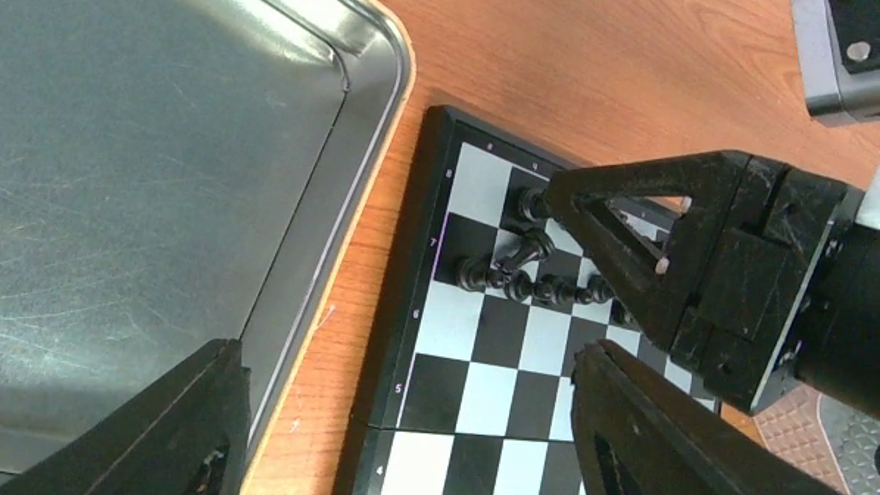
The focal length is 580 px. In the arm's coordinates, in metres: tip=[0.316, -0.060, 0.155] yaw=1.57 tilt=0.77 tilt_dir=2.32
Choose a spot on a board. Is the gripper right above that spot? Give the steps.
Board: pixel (459, 433)
Going straight down, the gripper lands at: (192, 282)
Error right in the picture: about 0.115 m
Error up in the picture: about -0.076 m
Picture right, in the arm's axes = (cos(yaw), sin(yaw)) = (cos(1.57), sin(1.57)) = (0.001, 1.000)
Picture up, in the arm's axes = (-sin(yaw), cos(yaw)) = (-1.000, 0.001)
Move = error right * picture right + error up * picture up = 0.115 * (0.001, 1.000) + (-0.076) * (-1.000, 0.001) = (0.076, 0.115) m
New position = tip + move = (0.316, -0.060) + (0.076, 0.115) = (0.392, 0.055) m
Distance to move = sqrt(0.076^2 + 0.115^2) = 0.138 m
Lined up (within 0.02 m)? 0.138 >= 0.02, so no
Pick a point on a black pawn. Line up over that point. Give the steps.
Black pawn: pixel (537, 246)
Going straight down, the gripper lands at: (192, 282)
Error right in the picture: about 0.161 m
Error up in the picture: about 0.007 m
Picture right, in the arm's axes = (cos(yaw), sin(yaw)) = (cos(1.57), sin(1.57)) = (0.001, 1.000)
Picture up, in the arm's axes = (-sin(yaw), cos(yaw)) = (-1.000, 0.001)
Move = error right * picture right + error up * picture up = 0.161 * (0.001, 1.000) + 0.007 * (-1.000, 0.001) = (-0.007, 0.161) m
New position = tip + move = (0.316, -0.060) + (-0.007, 0.161) = (0.309, 0.101) m
Distance to move = sqrt((-0.007)^2 + 0.161^2) = 0.161 m
Lined up before moving (within 0.02 m)? 0.161 >= 0.02, so no
